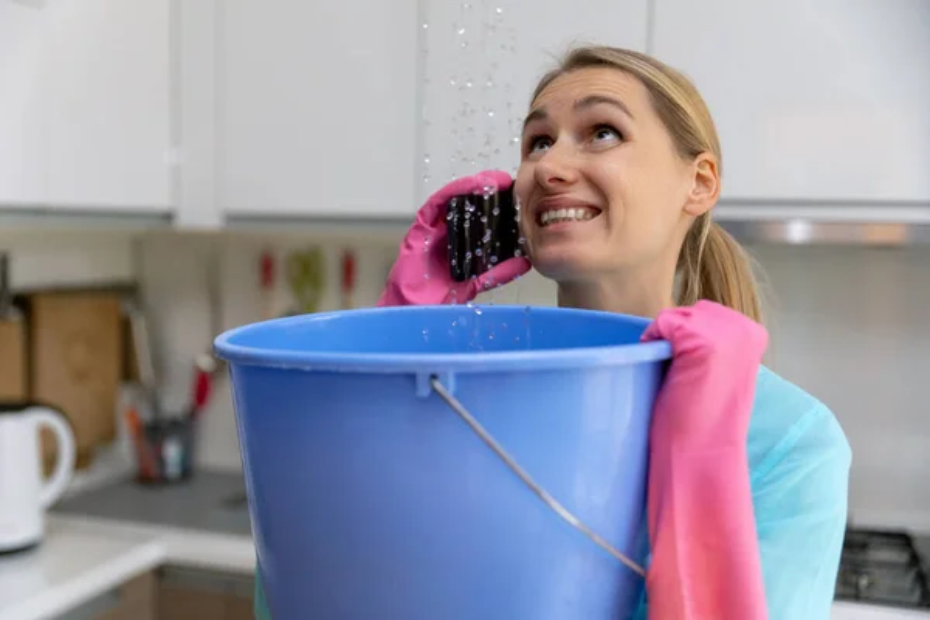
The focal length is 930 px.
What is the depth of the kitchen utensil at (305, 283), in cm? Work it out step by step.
Edge pixels: (304, 248), (307, 312)
Real size: about 14.5 cm
Size in pixels = sqrt((307 - 304)^2 + (312 - 248)^2) = 64 px
Distance = focal length * real size / size in pixels = 930 * 14.5 / 64 = 210.7 cm
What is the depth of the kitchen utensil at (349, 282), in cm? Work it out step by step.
Edge pixels: (348, 249), (348, 308)
Real size: about 13.1 cm
Size in pixels = 308 - 249 = 59 px
Distance = focal length * real size / size in pixels = 930 * 13.1 / 59 = 206.5 cm
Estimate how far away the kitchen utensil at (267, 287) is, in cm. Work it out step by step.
Edge pixels: (267, 248), (267, 319)
Real size: about 16.2 cm
Size in pixels = 319 - 248 = 71 px
Distance = focal length * real size / size in pixels = 930 * 16.2 / 71 = 212.2 cm
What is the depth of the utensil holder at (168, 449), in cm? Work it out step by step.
Edge pixels: (164, 417), (164, 483)
Real size: about 15.0 cm
Size in pixels = 483 - 417 = 66 px
Distance = focal length * real size / size in pixels = 930 * 15.0 / 66 = 211.4 cm
